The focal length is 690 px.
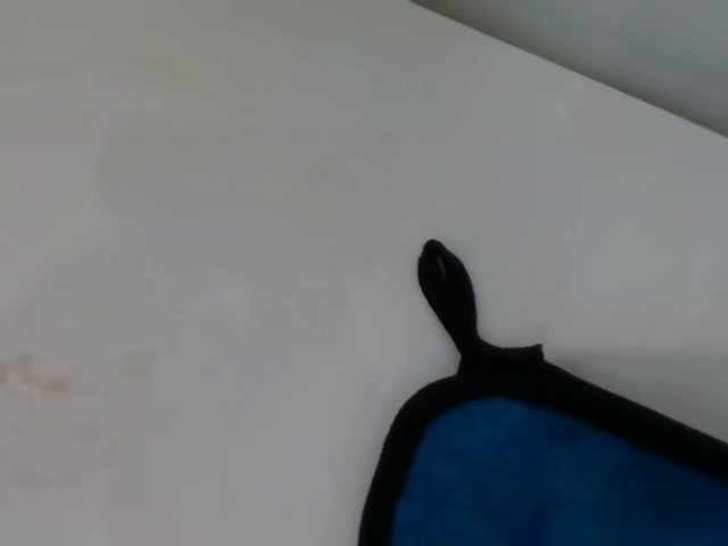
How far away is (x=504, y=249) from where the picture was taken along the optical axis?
0.276 metres

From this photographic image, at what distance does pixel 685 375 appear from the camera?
25.0 cm

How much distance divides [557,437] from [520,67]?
0.173 meters

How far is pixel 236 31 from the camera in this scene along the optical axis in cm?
32.3

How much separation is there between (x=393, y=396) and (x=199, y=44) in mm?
186

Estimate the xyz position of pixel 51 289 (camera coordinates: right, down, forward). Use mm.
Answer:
(-122, 6, 265)

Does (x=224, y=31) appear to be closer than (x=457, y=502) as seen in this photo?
No

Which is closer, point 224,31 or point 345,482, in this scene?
point 345,482

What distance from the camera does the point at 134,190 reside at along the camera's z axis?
0.284 metres

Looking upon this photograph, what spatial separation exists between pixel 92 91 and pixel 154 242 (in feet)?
0.264

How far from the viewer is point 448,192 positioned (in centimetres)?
29.0

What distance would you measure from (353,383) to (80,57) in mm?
193

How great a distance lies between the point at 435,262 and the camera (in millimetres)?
267

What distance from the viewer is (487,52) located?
323mm

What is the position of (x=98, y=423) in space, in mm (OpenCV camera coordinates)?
(-96, 52, 244)

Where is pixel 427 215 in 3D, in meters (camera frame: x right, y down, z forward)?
(0.023, -0.025, 0.285)

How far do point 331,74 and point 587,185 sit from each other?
124 millimetres

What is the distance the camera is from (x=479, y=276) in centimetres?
27.0

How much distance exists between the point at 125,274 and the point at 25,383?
2.06 inches

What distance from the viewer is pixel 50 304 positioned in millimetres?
262
